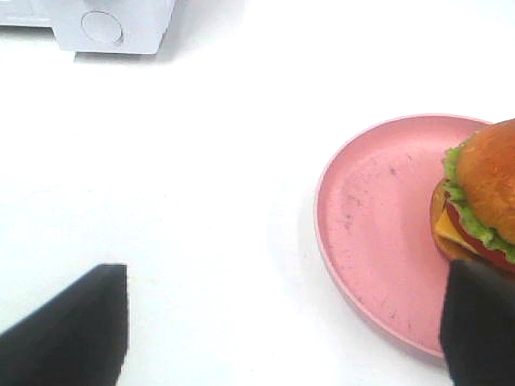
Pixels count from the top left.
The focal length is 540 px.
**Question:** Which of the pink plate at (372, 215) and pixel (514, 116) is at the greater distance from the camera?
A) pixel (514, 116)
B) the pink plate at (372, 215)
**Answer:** A) pixel (514, 116)

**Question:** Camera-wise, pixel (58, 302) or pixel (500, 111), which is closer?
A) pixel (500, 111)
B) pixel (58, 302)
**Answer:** B) pixel (58, 302)

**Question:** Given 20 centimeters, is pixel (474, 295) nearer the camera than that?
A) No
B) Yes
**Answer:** B) Yes

